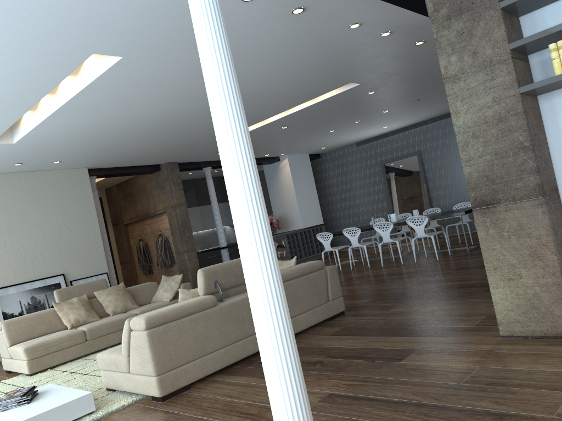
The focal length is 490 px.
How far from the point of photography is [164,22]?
3.94 metres

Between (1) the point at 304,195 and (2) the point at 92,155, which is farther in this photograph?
(1) the point at 304,195

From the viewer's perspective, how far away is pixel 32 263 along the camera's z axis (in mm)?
8207

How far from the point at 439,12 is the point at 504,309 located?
2.30 metres

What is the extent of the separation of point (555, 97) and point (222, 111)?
105 inches

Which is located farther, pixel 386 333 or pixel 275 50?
pixel 275 50

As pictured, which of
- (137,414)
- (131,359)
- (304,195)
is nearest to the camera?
(137,414)

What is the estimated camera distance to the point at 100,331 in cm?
658

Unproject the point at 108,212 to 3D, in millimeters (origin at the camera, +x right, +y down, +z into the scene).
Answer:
(-4401, 49, 12448)

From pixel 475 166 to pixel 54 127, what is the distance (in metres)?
5.08

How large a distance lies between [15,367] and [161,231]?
5.20 metres

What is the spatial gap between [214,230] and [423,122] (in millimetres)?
6842

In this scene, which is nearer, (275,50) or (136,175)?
(275,50)

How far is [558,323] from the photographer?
3.41m

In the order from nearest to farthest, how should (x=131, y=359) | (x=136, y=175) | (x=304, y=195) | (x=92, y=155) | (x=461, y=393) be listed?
(x=461, y=393) < (x=131, y=359) < (x=92, y=155) < (x=136, y=175) < (x=304, y=195)

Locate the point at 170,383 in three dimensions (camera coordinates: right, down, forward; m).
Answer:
(-0.90, 1.41, 3.94)

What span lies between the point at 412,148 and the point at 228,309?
9.47 m

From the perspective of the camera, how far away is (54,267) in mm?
8442

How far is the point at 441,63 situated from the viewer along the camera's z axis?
3.73 metres

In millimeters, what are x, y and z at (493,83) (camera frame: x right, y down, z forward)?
(1524, -913, 3497)

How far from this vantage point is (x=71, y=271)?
8.64 meters

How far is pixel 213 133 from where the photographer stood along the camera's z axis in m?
8.55

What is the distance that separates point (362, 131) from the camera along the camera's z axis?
12.0 meters
